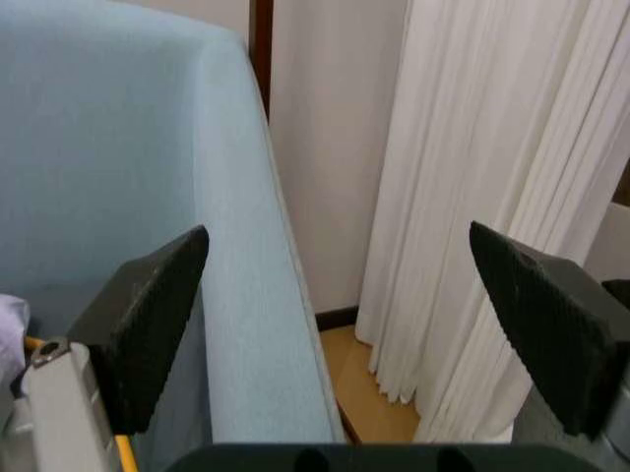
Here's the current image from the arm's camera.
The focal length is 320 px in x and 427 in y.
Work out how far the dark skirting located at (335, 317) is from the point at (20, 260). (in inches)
33.1 inches
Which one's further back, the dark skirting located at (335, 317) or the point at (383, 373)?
the dark skirting located at (335, 317)
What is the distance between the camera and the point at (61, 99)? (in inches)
20.7 inches
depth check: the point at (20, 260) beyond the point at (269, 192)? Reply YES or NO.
YES
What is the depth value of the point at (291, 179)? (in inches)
35.8 inches
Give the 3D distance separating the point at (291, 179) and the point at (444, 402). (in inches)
23.6 inches
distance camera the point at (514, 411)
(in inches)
29.8 inches
